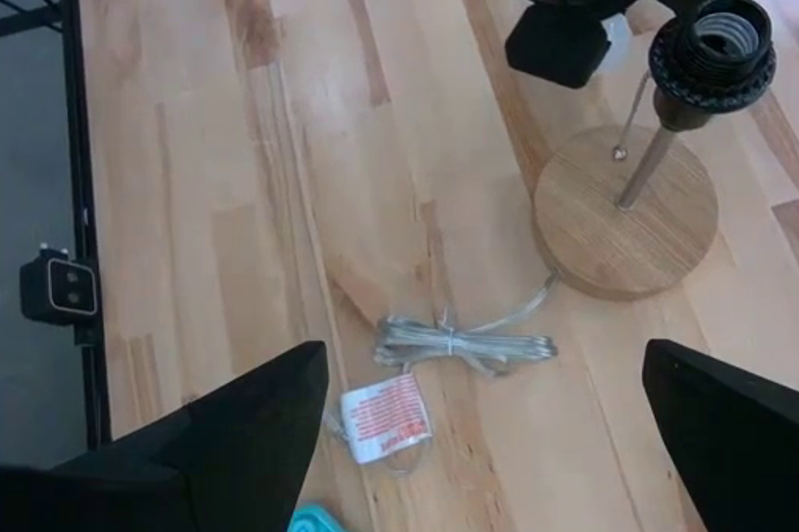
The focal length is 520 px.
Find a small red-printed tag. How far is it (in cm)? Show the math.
Location: (382, 419)
Edges: (345, 431), (424, 406)
Apparent size = √((424 − 345)² + (431 − 406)²) = 83 px
Real size ≈ 6.4 cm
Depth = focal length × real size ÷ apparent size = 520 × 6.4 ÷ 83 = 40.1 cm
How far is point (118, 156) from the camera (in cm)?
48.9
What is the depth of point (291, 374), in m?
0.089
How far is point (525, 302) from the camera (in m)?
0.419
